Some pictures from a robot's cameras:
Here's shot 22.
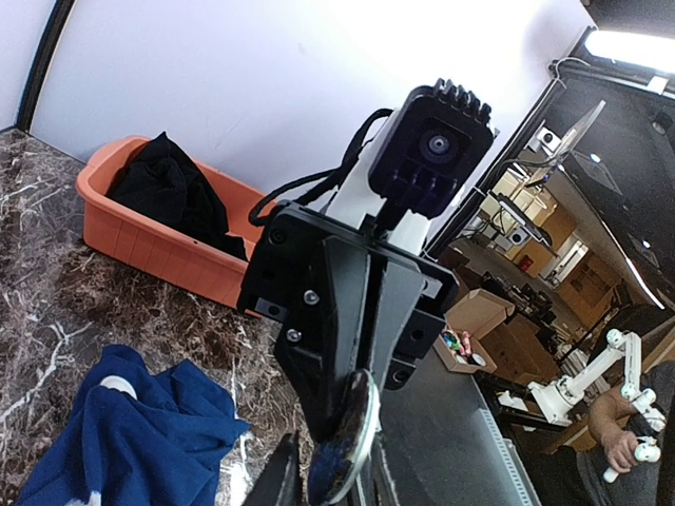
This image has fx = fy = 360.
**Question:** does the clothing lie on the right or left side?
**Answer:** left

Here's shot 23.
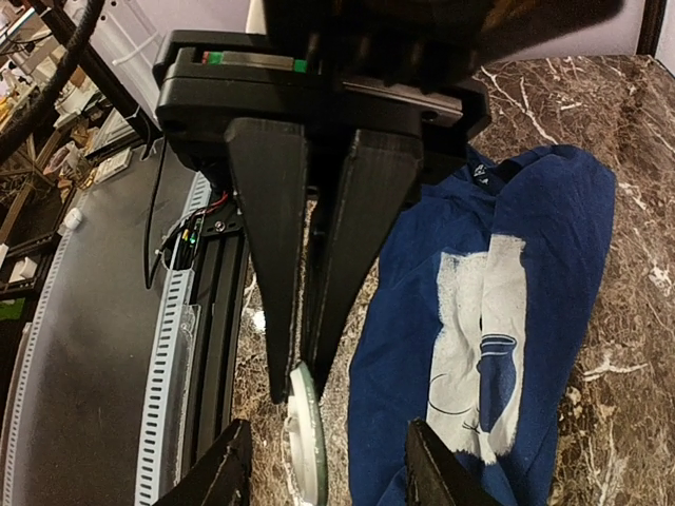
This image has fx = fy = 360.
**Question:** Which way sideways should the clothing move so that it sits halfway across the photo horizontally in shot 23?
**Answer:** left

